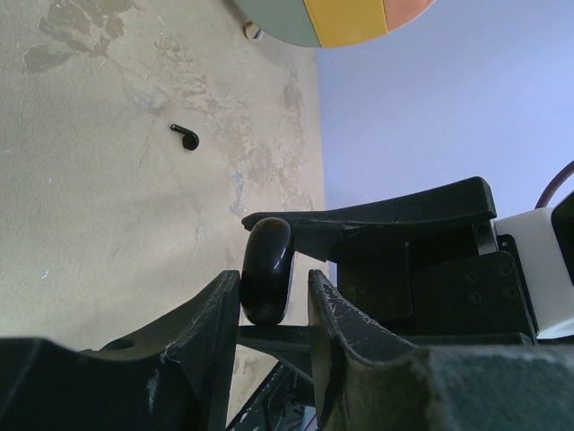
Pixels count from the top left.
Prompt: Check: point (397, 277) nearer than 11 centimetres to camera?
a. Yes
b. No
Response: b.

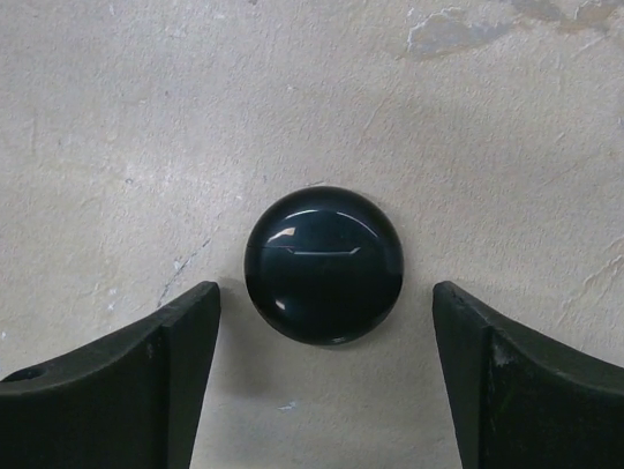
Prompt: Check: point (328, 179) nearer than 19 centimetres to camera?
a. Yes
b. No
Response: a.

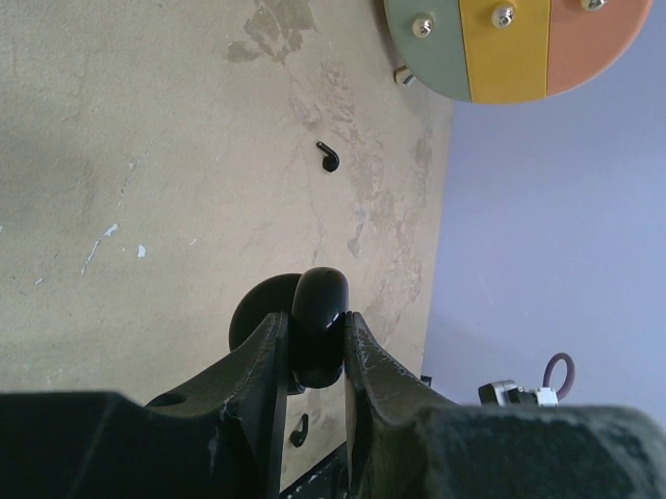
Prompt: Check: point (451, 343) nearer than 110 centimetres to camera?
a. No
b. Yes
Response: b.

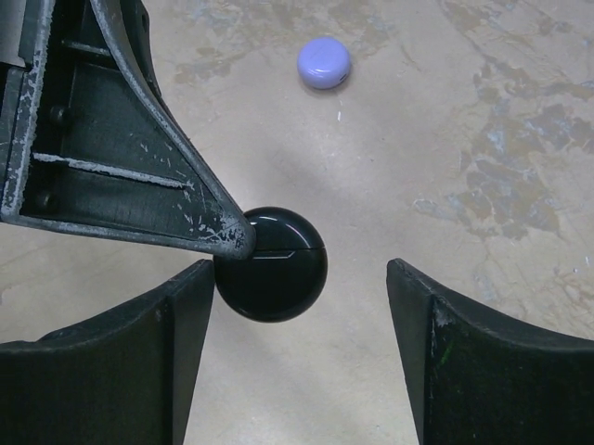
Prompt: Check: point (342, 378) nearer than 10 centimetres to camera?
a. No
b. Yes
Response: a.

